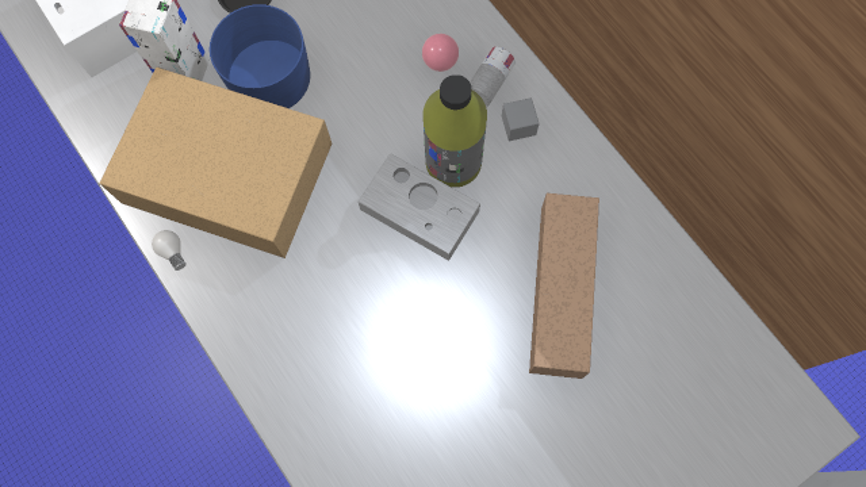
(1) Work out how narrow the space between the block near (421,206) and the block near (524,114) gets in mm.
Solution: Approx. 90 millimetres
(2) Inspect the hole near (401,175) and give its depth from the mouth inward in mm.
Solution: Approx. 12 millimetres
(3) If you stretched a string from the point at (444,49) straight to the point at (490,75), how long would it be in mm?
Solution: Approx. 60 millimetres
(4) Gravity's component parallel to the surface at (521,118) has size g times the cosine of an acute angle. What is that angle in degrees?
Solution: Approx. 89 degrees
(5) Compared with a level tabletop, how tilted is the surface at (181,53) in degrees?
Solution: Approx. 90 degrees
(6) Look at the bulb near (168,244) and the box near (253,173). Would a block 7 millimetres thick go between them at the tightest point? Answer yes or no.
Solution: Yes
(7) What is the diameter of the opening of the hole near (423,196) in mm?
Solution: Approx. 32 millimetres
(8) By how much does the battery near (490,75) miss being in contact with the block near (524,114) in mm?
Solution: Approx. 16 millimetres
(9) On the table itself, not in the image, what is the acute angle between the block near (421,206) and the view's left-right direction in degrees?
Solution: Approx. 31 degrees
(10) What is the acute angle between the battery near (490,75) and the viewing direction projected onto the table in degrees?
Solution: Approx. 33 degrees
